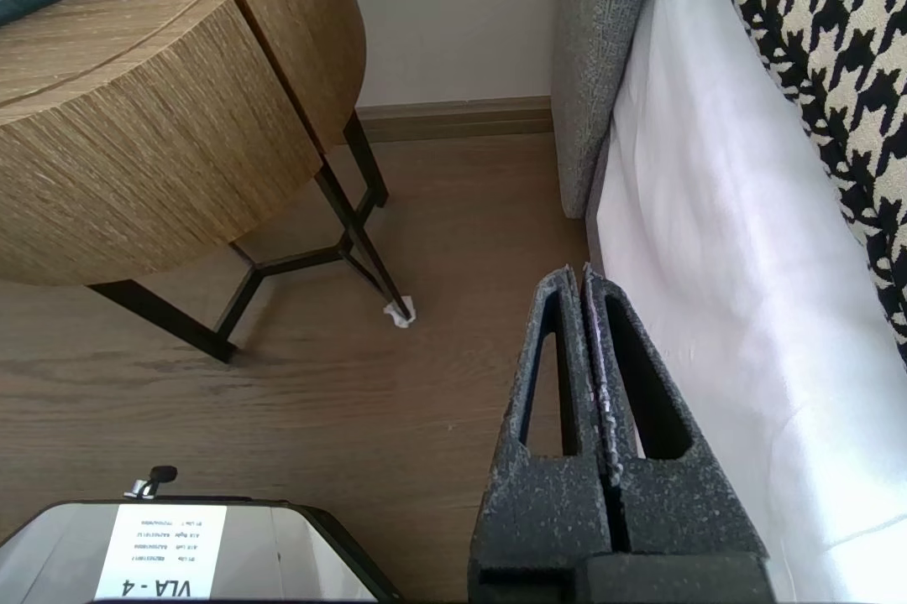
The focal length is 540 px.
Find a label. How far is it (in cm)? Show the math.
Position in the image: (160, 563)
Edge pixels: (108, 551), (218, 554)
Apparent size = √((218 - 108)² + (554 - 551)²) = 110 px
Actual size ≈ 10.1 cm
Distance from the camera = focal length × actual size / apparent size = 540 × 10.1 / 110 = 49.6 cm
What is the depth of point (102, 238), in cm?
35.5
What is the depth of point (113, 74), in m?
0.279
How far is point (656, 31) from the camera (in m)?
0.385
